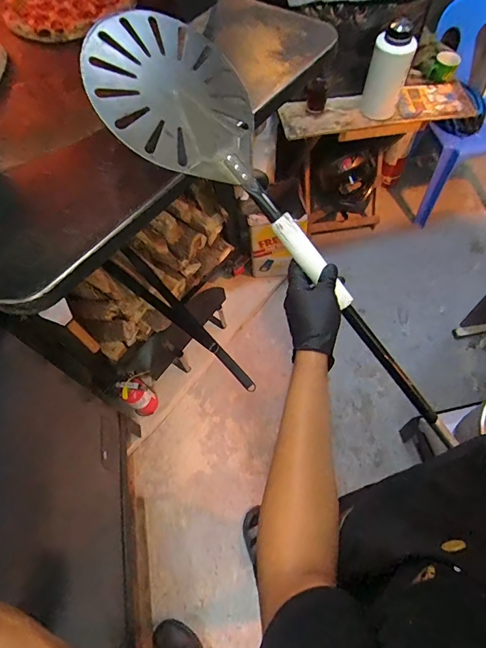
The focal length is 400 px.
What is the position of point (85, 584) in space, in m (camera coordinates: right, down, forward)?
(-0.495, 0.815, 1.269)

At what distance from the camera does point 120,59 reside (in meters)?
0.488

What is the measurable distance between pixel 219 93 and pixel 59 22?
0.560 m

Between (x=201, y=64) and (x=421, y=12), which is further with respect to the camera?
(x=421, y=12)

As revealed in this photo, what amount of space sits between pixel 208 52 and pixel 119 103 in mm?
169

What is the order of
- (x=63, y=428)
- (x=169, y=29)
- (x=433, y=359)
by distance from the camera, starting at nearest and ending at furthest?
(x=169, y=29) → (x=63, y=428) → (x=433, y=359)

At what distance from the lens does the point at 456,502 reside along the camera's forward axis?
1.052 ft

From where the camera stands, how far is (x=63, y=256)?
0.579m

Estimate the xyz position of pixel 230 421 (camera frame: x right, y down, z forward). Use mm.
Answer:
(-49, 397, 1625)

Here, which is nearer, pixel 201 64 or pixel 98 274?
pixel 201 64

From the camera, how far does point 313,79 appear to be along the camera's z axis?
1.263m

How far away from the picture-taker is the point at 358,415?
160.9 centimetres

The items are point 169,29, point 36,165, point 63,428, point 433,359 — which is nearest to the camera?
point 169,29

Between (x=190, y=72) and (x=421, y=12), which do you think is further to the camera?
(x=421, y=12)

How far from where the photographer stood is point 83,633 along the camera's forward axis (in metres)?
1.193

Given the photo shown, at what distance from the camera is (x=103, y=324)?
124.4cm

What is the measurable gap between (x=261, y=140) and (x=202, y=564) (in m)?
1.576

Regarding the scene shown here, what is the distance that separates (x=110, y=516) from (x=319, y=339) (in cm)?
124.5

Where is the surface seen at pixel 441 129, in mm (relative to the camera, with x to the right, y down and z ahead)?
(803, -783, 1594)

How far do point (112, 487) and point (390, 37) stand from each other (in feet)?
5.542

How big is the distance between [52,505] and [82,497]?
91 millimetres

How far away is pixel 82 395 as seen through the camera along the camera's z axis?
1435mm

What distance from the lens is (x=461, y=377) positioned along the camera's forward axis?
1.705 m
